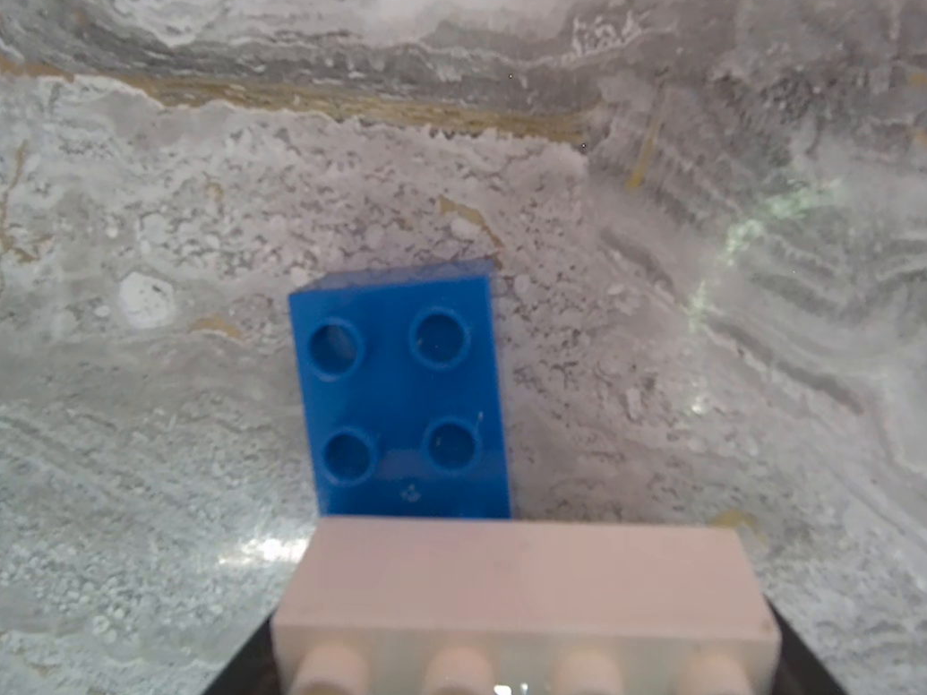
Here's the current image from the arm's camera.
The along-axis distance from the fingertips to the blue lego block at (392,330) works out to 2.1 centimetres.
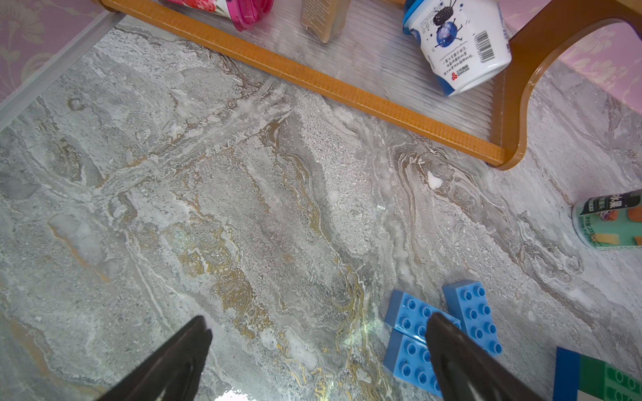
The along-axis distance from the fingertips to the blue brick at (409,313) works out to 7.6 centimetres.
